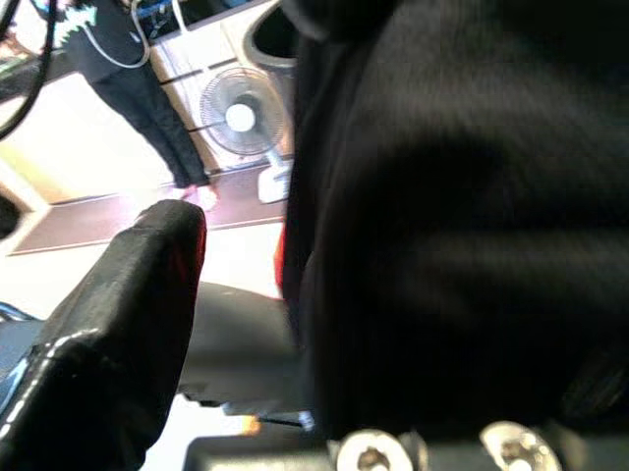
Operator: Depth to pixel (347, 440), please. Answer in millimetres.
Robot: 63 millimetres
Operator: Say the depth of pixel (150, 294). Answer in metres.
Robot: 0.06 metres
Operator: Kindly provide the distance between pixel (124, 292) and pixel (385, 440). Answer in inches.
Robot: 2 inches
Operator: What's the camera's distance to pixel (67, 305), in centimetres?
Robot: 6 centimetres
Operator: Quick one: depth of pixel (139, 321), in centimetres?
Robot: 6 centimetres
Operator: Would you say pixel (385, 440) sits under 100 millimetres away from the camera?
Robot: yes
